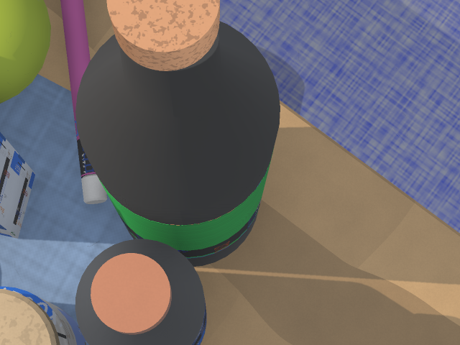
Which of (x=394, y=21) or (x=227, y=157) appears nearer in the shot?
(x=227, y=157)

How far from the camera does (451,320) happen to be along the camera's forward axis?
1.849 feet

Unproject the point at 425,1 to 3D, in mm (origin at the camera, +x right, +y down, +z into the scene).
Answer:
(247, -217, 1337)

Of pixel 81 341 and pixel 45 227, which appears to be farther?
pixel 45 227

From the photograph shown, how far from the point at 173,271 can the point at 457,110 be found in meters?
0.938

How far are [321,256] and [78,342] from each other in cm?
13.9

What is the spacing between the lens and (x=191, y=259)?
1.756 feet

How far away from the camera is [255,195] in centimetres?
44.4

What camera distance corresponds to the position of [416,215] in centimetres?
57.4

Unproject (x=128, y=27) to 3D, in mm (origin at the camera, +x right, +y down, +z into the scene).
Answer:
(-27, -38, 277)

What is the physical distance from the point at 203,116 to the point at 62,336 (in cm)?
17.5

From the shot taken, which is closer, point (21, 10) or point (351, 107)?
point (21, 10)

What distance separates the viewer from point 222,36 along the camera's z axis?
1.193 feet

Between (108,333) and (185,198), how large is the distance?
77 mm

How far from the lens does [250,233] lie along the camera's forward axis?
571 millimetres

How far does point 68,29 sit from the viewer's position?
580mm

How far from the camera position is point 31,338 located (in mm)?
458
